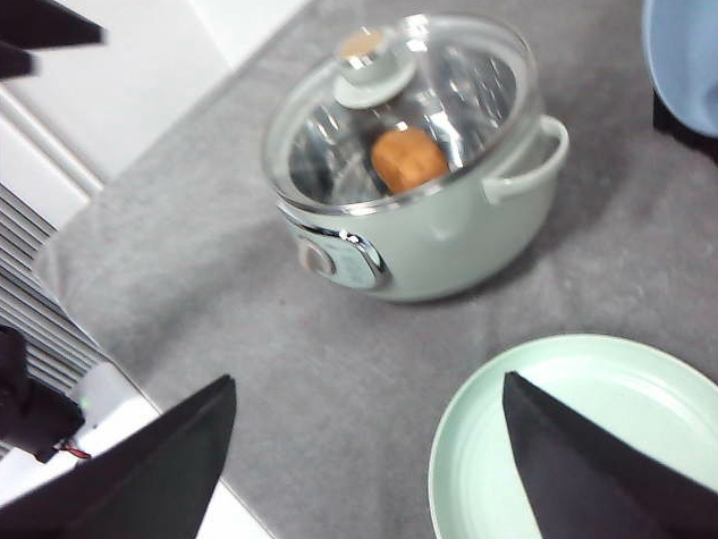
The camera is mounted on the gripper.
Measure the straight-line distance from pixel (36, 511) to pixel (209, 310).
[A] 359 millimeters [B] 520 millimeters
B
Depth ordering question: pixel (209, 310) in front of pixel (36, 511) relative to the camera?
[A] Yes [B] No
B
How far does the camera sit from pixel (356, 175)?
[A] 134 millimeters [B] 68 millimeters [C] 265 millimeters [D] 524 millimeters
D
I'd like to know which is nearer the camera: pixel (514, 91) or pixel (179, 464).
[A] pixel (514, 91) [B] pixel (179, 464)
B
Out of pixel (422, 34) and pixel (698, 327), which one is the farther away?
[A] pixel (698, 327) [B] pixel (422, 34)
B
